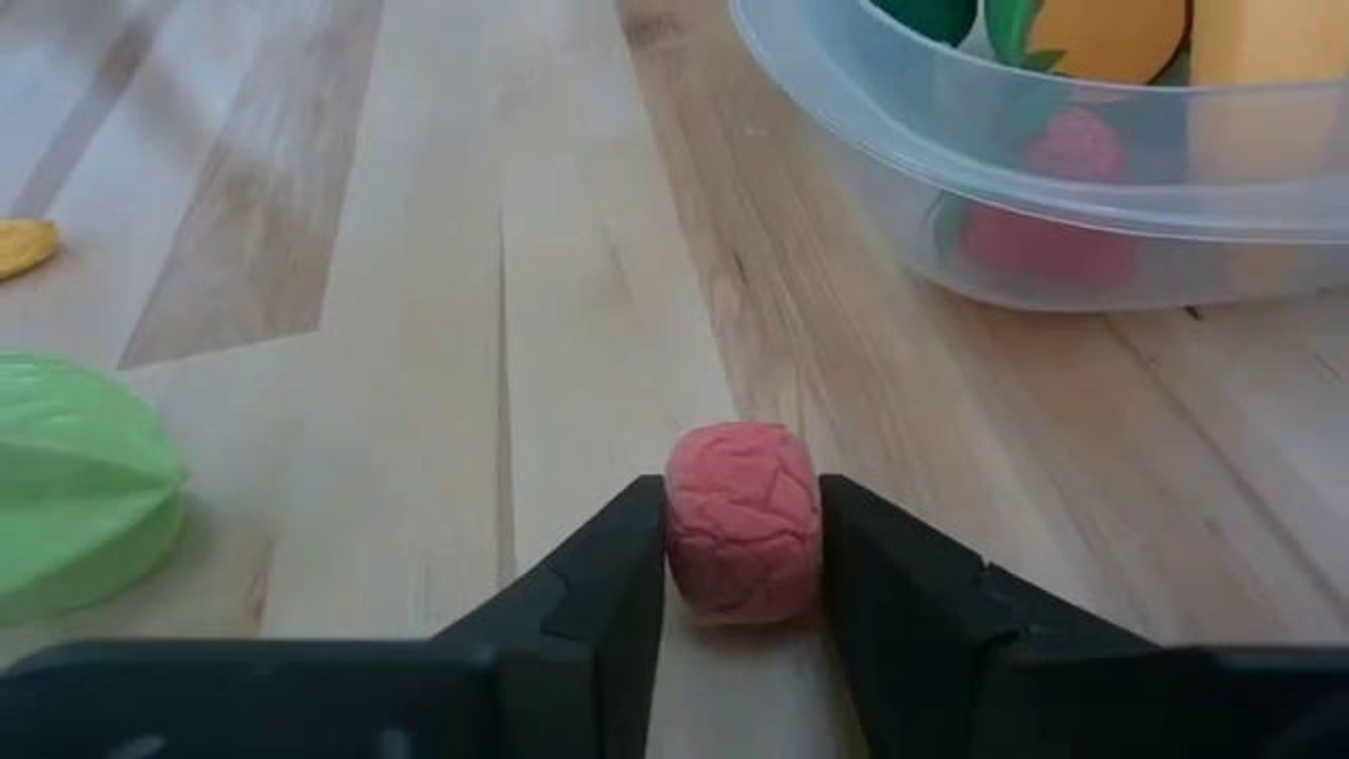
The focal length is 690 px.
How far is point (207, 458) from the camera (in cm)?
13.7
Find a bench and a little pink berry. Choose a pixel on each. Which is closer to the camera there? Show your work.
Bench: at (382, 317), depth ≈ 15.7 cm
Little pink berry: at (738, 519), depth ≈ 9.2 cm
Comparison: 9.2 < 15.7
Closer: little pink berry
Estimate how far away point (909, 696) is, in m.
0.073
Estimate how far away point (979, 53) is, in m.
0.171
